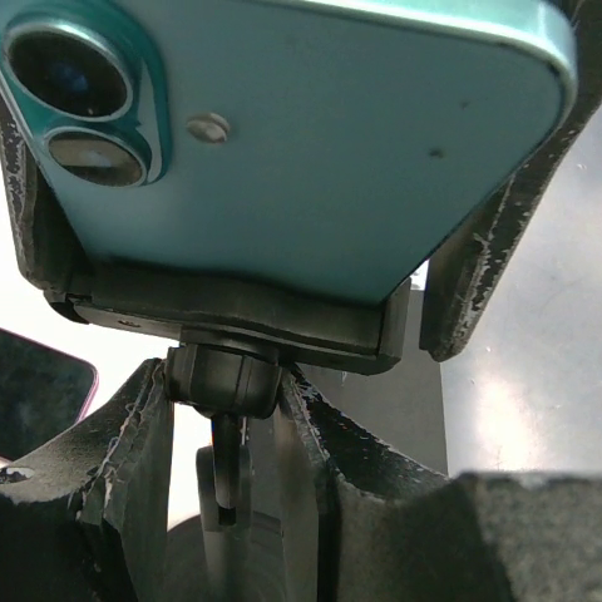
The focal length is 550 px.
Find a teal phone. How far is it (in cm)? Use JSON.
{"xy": [274, 138], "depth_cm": 7.3}
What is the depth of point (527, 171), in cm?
7.8
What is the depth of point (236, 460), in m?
0.136
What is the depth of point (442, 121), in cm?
6.5
